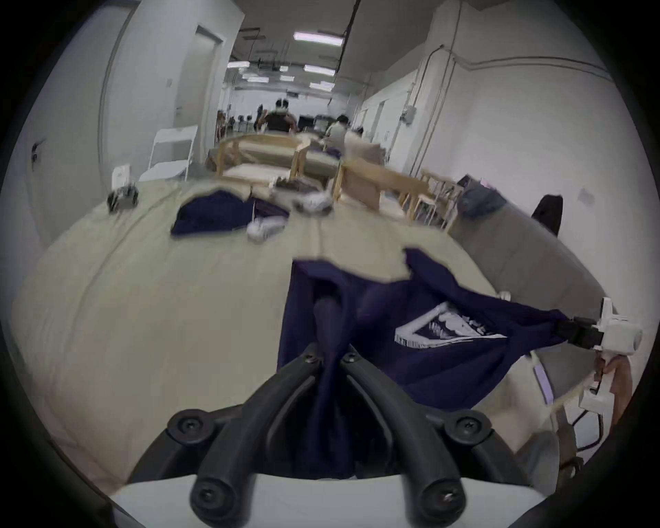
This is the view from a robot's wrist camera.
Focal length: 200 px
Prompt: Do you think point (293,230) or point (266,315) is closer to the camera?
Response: point (266,315)

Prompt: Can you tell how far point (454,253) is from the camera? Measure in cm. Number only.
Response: 84.3

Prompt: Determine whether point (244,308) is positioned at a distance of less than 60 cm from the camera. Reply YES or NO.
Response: YES

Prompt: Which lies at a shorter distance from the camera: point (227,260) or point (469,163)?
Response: point (227,260)

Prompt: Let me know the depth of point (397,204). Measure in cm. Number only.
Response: 133.3

